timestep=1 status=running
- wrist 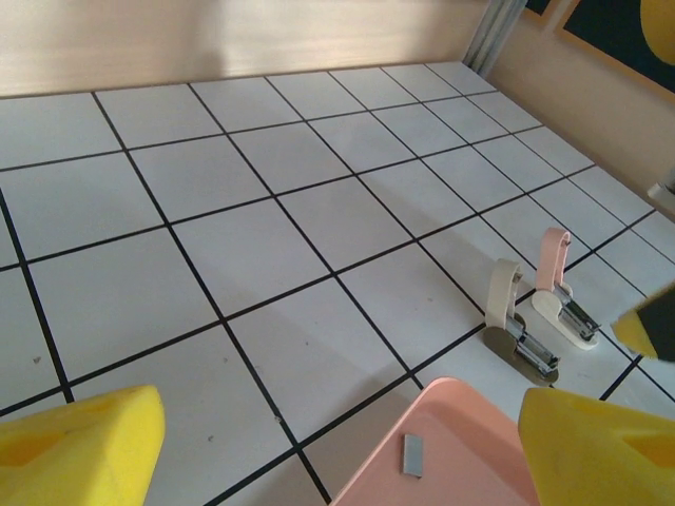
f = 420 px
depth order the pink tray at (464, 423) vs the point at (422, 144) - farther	The point at (422, 144).
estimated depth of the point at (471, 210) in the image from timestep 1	457 millimeters.
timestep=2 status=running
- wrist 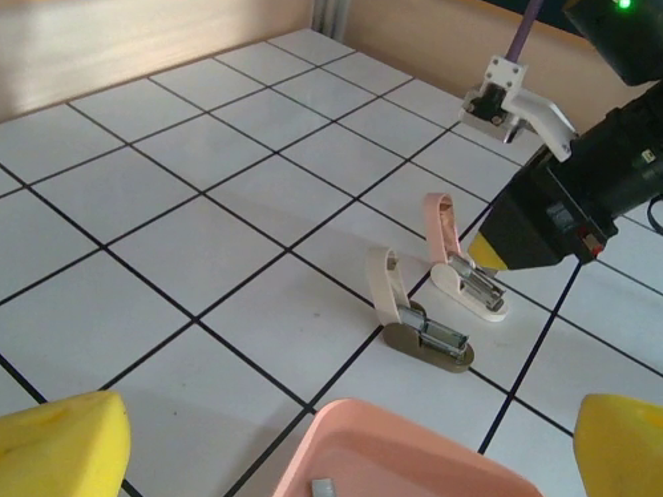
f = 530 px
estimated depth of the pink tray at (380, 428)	297 millimeters.
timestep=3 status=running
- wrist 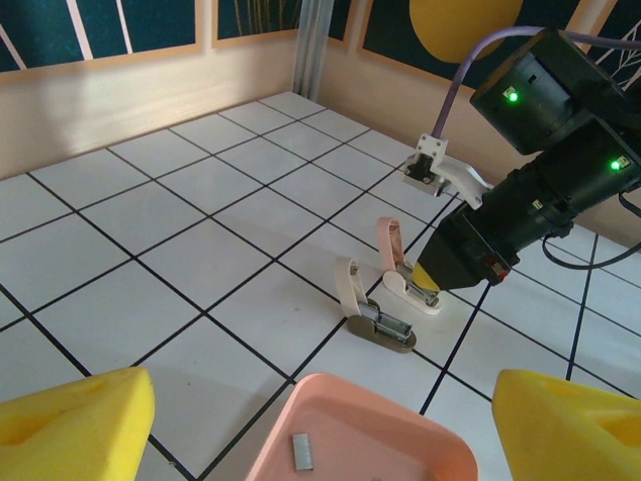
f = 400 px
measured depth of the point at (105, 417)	75 millimeters.
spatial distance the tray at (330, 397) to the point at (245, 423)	66 millimeters.
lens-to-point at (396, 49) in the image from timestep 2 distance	788 millimeters.
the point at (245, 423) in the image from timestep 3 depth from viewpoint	293 millimeters.
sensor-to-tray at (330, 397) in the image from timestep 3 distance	299 millimeters.
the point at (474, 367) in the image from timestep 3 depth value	370 millimeters.
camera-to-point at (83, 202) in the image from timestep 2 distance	434 millimeters.
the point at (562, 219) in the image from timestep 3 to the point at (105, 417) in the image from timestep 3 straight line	326 millimeters.
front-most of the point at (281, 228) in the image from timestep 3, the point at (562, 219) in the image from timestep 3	The point at (562, 219) in the image from timestep 3.
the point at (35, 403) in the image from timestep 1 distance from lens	232 millimeters.
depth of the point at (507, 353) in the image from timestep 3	390 millimeters.
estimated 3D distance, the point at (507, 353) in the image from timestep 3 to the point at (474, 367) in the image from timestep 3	45 millimeters.
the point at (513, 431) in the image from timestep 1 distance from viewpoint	253 millimeters.
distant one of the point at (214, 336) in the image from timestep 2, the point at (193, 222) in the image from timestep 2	The point at (193, 222) in the image from timestep 2.
